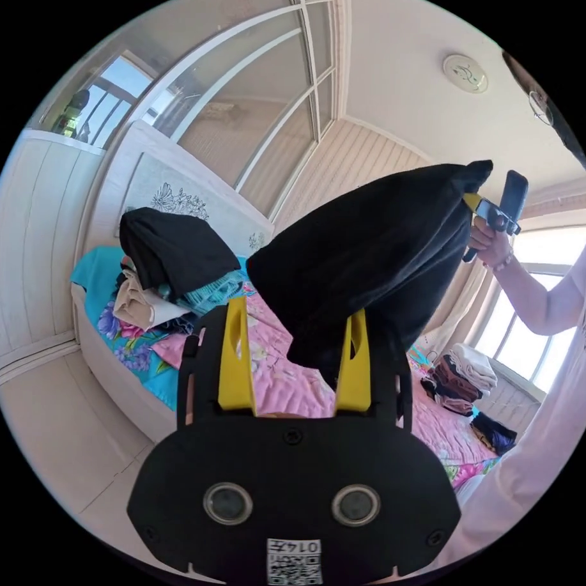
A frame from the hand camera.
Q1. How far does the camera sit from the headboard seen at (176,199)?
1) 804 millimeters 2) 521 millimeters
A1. 1

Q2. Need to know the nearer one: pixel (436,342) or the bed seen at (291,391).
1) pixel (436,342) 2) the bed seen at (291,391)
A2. 2

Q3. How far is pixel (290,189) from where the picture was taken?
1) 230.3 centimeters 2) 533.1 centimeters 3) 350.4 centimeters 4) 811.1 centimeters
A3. 1

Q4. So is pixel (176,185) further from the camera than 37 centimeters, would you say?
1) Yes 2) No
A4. 1

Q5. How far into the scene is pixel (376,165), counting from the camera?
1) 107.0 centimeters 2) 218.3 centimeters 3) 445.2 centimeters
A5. 2

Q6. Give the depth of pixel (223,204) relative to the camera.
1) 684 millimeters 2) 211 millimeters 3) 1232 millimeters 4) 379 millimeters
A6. 3

